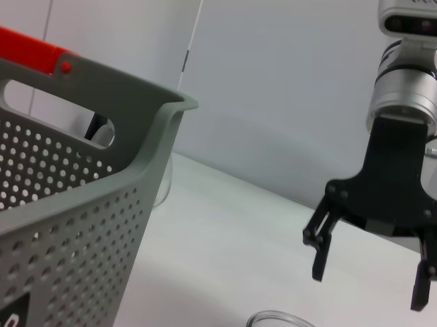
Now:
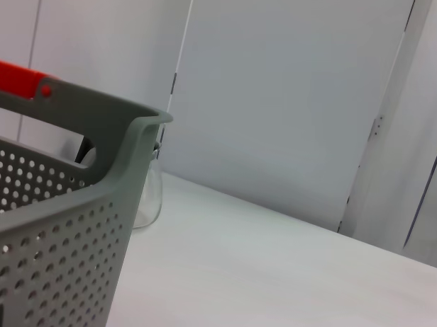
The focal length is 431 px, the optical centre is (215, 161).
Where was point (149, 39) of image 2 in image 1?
[163, 15]
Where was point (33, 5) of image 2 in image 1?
out of view
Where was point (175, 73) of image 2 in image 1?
[187, 51]
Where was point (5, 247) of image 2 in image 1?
[36, 234]
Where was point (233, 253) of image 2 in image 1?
[241, 238]
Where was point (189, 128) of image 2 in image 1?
[199, 108]
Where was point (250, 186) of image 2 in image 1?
[258, 170]
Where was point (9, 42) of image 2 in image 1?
[25, 13]
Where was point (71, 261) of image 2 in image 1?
[94, 247]
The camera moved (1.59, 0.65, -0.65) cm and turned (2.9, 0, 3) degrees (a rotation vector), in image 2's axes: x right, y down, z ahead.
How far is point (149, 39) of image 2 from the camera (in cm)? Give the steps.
Match in image 1: (163, 15)
Lens distortion: small
Corrected for the turn = (163, 15) rotated by (-2.9, 0, -3) degrees = (157, 42)
Parallax in x = 157 - 149 = 8 px, too small to triangulate
Estimated depth ≈ 75.3 cm
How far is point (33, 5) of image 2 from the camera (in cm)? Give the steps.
Match in image 1: out of view, so can't triangulate
Estimated depth ≈ 49.1 cm
